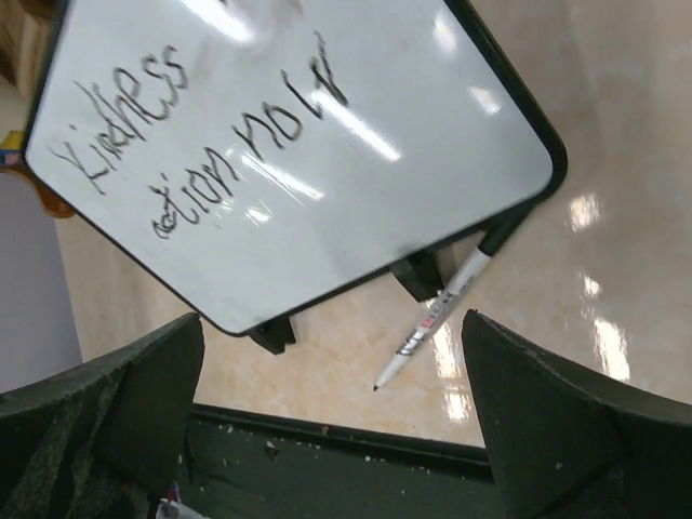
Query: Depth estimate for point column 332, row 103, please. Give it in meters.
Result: 0.189 meters.
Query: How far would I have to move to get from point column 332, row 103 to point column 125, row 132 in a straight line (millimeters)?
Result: 132 millimeters.
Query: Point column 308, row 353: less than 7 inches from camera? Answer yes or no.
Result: No.
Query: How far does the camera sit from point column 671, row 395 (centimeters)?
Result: 18.6 centimeters.
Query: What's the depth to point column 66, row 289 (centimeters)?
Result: 77.4 centimeters.
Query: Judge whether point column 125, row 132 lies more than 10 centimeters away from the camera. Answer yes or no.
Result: Yes.
